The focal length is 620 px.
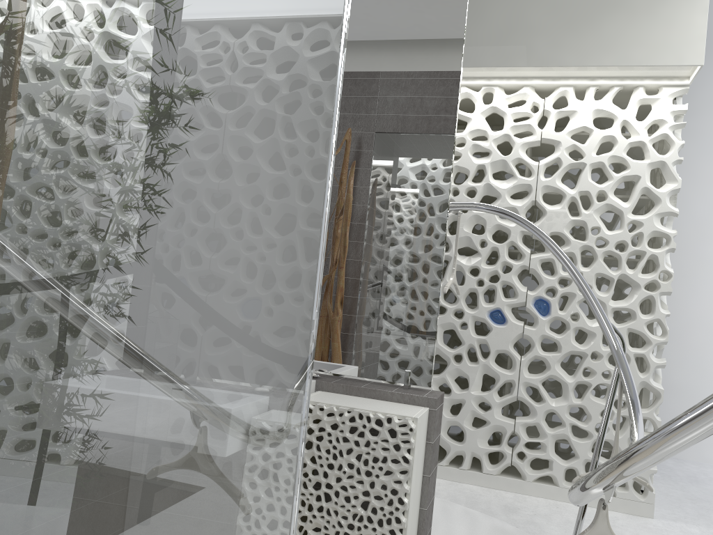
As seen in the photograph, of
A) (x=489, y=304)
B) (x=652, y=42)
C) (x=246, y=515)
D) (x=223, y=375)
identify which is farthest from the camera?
(x=489, y=304)

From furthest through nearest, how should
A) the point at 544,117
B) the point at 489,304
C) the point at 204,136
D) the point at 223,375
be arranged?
the point at 544,117
the point at 489,304
the point at 223,375
the point at 204,136

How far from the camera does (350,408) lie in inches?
92.9

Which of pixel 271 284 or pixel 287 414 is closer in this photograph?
pixel 271 284

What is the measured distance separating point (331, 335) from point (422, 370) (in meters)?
0.44

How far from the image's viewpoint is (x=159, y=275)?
62 centimetres

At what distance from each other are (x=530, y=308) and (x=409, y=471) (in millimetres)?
2732

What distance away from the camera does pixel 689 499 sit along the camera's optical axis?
16.2 ft

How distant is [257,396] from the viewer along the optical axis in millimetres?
868

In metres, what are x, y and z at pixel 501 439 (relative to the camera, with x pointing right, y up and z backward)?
(1.16, -1.38, -4.95)

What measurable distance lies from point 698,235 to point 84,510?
7040mm

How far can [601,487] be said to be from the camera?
4.91 ft

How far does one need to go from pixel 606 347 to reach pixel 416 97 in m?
2.77

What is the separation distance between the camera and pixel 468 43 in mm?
4554

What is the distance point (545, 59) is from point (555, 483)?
10.2 feet

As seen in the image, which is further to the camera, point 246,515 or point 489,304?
point 489,304

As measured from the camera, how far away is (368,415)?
2307 mm

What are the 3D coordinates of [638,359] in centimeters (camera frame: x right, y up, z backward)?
(224, -73, -490)

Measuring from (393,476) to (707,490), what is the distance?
4.28 metres

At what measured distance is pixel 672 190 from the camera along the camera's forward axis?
4.47 meters

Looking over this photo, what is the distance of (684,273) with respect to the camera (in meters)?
6.46

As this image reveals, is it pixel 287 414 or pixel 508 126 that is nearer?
pixel 287 414

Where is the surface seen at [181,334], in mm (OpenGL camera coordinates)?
(-190, -73, -670)
